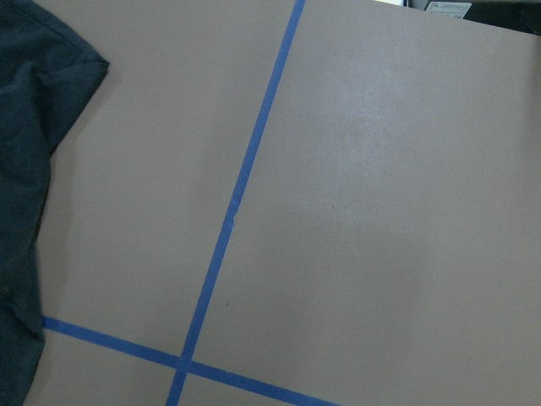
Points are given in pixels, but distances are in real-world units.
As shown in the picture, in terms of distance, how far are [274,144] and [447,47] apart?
209 millimetres

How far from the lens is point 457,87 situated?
15.47 inches

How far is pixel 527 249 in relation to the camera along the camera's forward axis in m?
0.352

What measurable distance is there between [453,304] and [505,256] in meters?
0.066

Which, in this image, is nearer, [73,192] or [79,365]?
[79,365]

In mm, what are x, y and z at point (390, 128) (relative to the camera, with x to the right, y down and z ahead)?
(116, -72, 383)

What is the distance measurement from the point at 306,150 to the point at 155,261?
175mm

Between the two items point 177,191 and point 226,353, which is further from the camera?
point 177,191

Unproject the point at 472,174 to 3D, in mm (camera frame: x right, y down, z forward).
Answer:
(191, -26, 370)

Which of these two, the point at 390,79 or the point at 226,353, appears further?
the point at 390,79

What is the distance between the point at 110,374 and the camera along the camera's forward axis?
331 mm

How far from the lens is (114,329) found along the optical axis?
13.39 inches

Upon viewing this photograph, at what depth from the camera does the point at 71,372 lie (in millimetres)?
332

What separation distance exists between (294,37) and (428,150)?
0.180 meters

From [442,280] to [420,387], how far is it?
3.63 inches

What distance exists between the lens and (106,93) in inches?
15.72

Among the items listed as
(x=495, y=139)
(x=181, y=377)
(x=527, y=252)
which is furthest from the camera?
(x=495, y=139)

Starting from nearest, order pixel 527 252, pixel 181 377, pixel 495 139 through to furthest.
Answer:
pixel 181 377, pixel 527 252, pixel 495 139

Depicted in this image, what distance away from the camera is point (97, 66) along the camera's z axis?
1.296 feet

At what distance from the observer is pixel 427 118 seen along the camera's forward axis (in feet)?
1.263

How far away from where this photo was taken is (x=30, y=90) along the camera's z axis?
375 mm

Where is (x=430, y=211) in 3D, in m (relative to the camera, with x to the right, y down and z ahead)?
(0.147, 0.009, 0.362)

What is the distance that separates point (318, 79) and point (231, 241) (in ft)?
0.607
